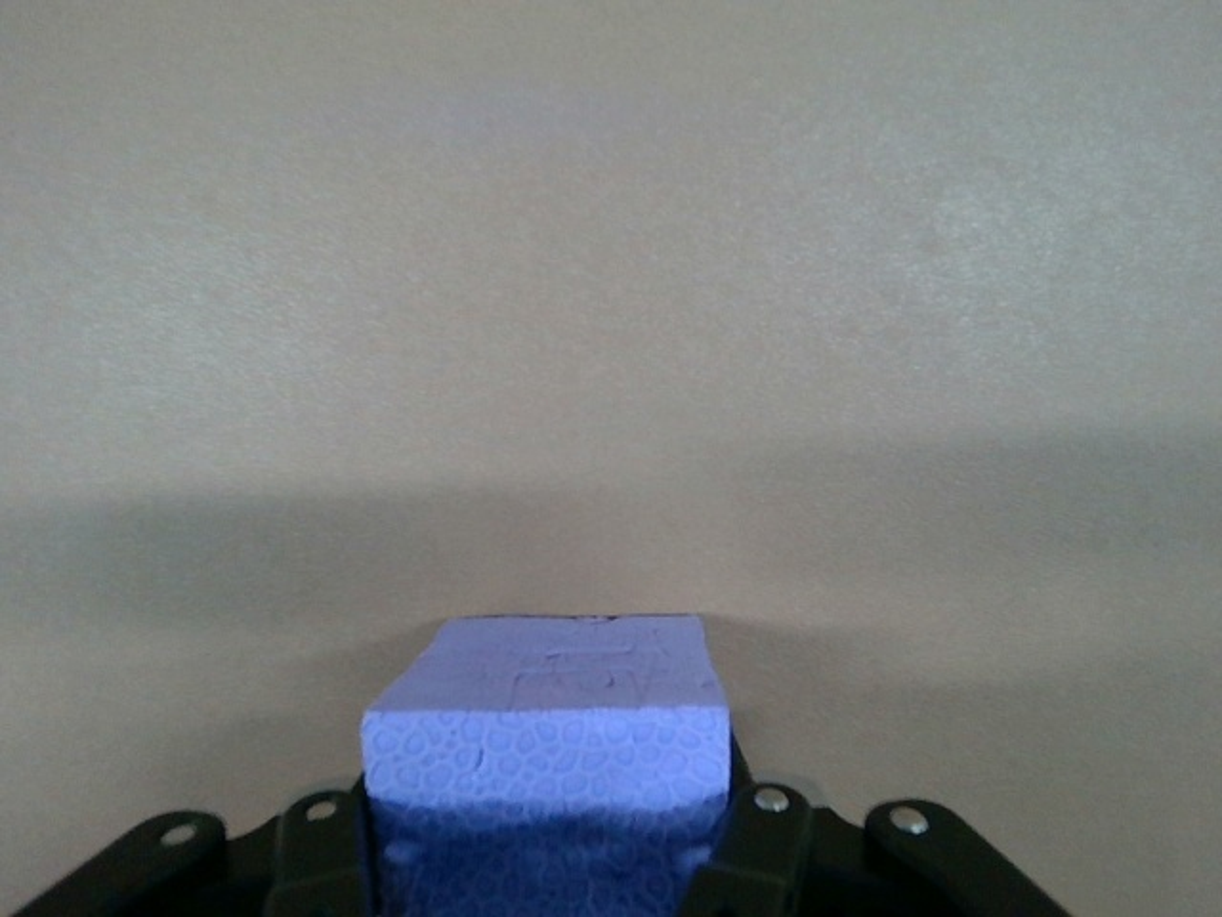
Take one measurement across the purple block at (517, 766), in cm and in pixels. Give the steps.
Actual span ≈ 5.7 cm
Endpoints: (365, 766), (728, 766)
Apparent span = 728 - 365 = 363 px
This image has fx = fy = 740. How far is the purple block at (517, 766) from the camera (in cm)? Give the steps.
Distance from the camera = focal length * actual span / apparent span = 740 * 5.7 / 363 = 11.6 cm
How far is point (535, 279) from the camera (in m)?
0.164
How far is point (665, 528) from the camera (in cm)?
16.8
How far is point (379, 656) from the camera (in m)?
0.172
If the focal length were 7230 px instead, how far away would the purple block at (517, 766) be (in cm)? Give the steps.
Distance from the camera = focal length * actual span / apparent span = 7230 * 5.7 / 363 = 113.5 cm
